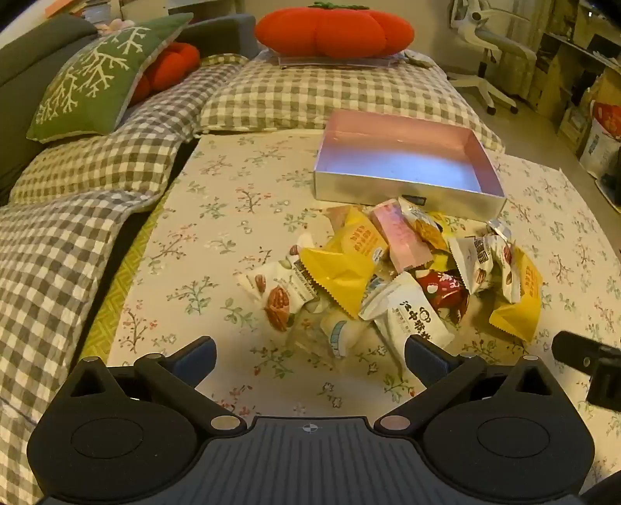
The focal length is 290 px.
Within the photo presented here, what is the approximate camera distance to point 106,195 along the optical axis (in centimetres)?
31.7

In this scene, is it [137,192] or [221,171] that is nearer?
[137,192]

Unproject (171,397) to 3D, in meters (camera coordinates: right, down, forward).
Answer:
(-0.039, 0.036, 0.068)

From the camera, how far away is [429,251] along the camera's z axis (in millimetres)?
273

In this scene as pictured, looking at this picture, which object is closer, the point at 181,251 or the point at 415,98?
the point at 181,251

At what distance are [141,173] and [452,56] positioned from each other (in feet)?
7.487

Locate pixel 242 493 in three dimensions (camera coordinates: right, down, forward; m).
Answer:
(-0.012, 0.040, 0.040)

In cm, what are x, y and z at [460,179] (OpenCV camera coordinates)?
(22.9, -13.7, 38.7)

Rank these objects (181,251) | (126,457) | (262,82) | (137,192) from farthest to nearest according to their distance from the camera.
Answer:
(262,82) > (137,192) > (181,251) > (126,457)

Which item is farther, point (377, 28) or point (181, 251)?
point (377, 28)

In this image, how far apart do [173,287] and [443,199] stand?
33.1 cm

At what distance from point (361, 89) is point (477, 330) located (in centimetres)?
43.5

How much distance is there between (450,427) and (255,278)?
21.0 centimetres

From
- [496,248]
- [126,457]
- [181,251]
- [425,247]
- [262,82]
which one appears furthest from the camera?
[262,82]

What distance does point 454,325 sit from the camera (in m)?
0.254

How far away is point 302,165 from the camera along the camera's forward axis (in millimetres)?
410

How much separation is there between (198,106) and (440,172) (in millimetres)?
468

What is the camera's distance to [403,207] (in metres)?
0.297

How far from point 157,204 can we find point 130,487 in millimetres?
407

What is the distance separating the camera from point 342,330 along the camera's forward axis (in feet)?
0.774

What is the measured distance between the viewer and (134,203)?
324mm

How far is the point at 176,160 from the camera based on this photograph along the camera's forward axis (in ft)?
1.386

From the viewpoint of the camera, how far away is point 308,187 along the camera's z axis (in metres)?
0.382
